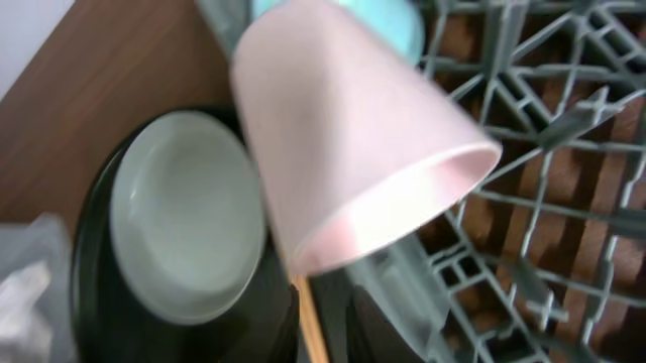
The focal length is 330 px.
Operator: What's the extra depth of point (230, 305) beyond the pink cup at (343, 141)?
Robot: Approximately 168 mm.
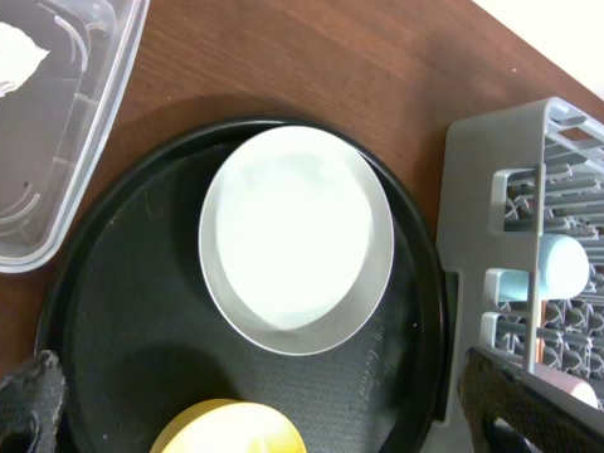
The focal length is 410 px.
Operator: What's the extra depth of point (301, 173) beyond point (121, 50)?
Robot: Approximately 169 mm.
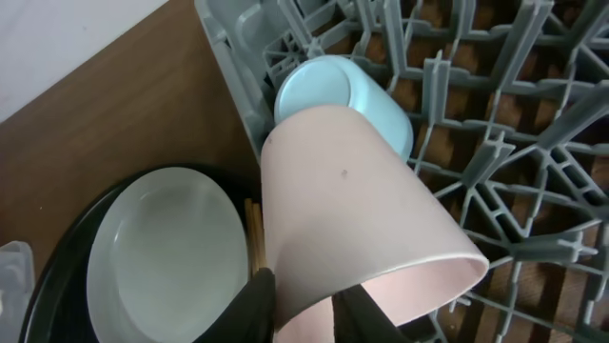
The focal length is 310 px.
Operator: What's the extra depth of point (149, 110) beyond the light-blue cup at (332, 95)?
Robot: Approximately 207 mm.
